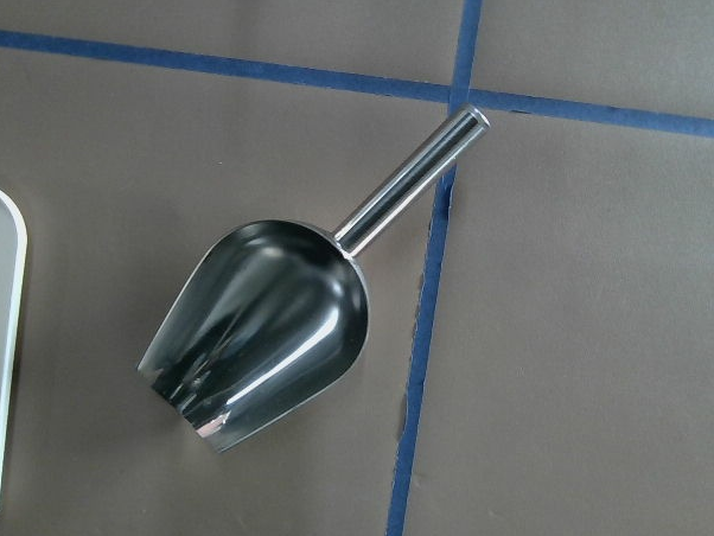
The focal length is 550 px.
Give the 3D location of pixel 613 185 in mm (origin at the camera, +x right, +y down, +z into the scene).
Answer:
(150, -48, 321)

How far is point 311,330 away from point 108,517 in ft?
0.60

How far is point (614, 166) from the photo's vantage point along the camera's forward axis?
1.052 feet

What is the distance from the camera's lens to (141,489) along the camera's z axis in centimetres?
34.0

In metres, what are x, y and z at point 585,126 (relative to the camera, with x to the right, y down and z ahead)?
(0.133, -0.083, 0.320)

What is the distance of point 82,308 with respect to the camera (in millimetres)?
335

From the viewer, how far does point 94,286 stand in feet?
1.10

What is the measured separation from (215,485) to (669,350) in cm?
28.7

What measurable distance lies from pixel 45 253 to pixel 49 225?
0.02 m

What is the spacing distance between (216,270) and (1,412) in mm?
169

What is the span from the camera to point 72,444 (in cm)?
34.0

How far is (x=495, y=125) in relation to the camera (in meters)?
0.32

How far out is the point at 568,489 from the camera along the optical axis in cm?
33.2

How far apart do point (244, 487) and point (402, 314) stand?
145 millimetres

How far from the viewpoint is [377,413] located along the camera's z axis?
1.093ft

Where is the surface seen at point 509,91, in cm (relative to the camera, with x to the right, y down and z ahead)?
(8.9, -10.3, 32.1)

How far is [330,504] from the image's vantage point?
33.7cm

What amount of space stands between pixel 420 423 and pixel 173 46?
0.27 m
